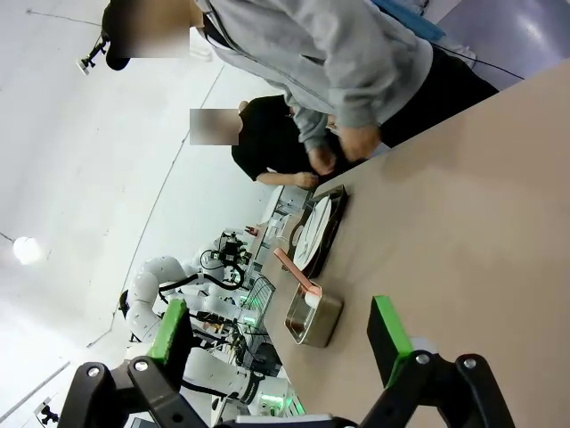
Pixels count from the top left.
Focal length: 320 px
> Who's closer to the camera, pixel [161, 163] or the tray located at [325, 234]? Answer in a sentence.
Comparing pixel [161, 163] and the tray located at [325, 234], the smaller distance from the camera belongs to the tray located at [325, 234].
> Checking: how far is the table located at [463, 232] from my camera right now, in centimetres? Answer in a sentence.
Relative to the camera, the table located at [463, 232] sits at a depth of 37.5 cm.
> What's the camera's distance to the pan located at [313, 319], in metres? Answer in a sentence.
The pan located at [313, 319] lies at roughly 0.596 m from the camera.
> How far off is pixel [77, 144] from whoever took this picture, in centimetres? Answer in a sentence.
Pixel [77, 144] appears at a camera distance of 388.8 cm.
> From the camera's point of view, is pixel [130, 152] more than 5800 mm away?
no
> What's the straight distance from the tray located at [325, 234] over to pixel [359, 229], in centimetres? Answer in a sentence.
The direct distance between the tray located at [325, 234] and pixel [359, 229] works out to 16.8 cm.
